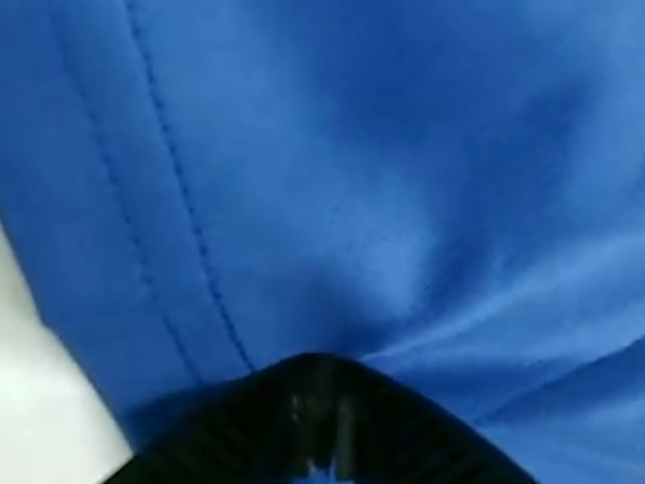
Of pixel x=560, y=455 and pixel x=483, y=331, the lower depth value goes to pixel x=483, y=331.
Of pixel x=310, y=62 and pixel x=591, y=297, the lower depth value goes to pixel x=310, y=62.
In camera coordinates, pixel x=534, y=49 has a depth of eleven centimetres.
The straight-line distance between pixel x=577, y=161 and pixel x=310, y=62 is four centimetres.
